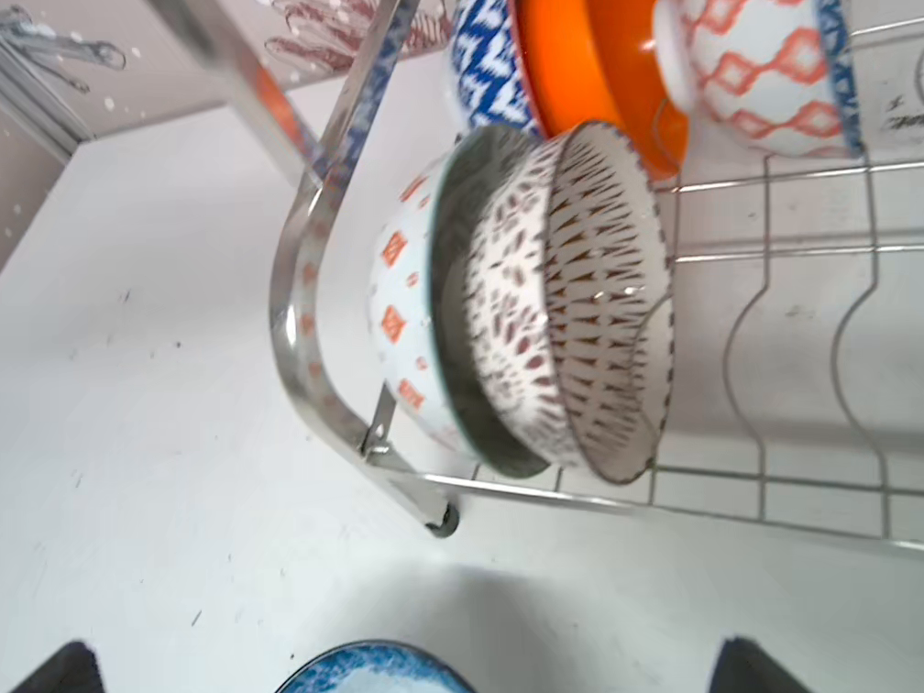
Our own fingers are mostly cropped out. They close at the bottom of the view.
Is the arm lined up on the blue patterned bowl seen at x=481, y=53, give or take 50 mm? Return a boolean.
False
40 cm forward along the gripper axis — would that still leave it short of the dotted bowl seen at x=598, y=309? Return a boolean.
False
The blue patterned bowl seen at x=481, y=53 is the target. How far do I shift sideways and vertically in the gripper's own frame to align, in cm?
Right 3.3 cm, then up 6.5 cm.
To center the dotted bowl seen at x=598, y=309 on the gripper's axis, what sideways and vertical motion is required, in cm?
Right 8.3 cm, then down 2.6 cm.
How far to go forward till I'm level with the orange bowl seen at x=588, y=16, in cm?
Approx. 18.2 cm.
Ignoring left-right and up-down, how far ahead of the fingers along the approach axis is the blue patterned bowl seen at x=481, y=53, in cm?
Approx. 20.3 cm.
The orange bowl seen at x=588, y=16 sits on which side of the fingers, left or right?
Right.
